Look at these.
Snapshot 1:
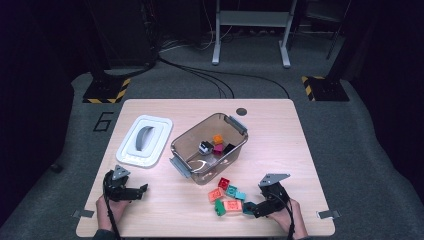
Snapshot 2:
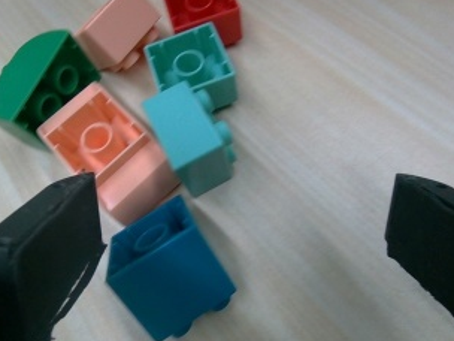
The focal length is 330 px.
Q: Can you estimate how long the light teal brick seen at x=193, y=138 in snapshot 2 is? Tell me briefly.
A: 42 mm.
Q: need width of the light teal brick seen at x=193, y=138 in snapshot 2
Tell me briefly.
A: Maybe 23 mm.
